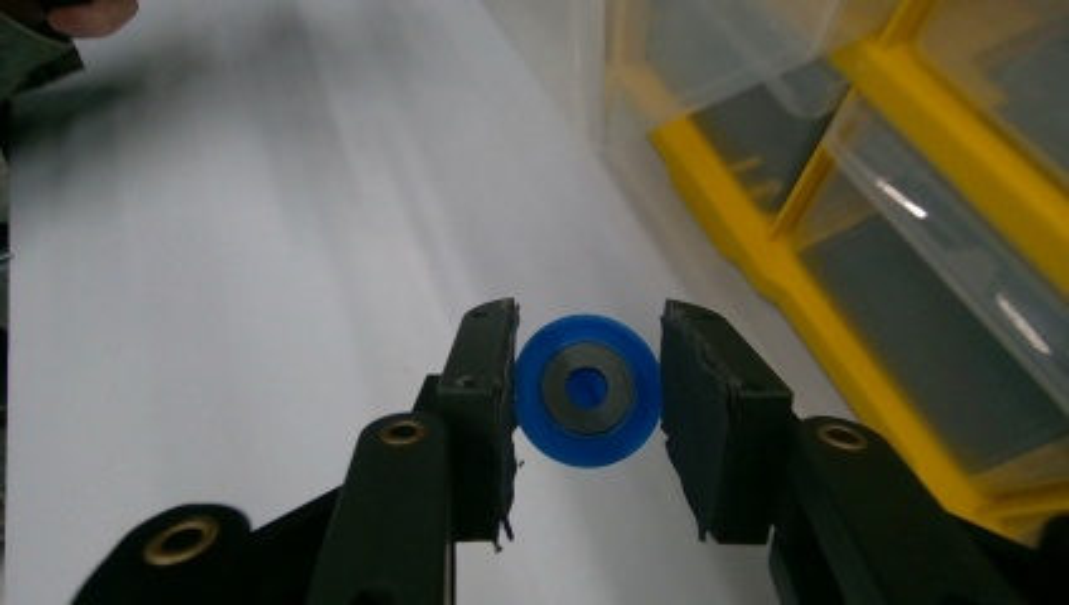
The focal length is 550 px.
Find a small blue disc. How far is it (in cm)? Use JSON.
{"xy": [588, 371], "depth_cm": 8.9}
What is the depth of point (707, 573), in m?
0.201
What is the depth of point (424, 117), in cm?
31.2
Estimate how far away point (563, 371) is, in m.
0.089
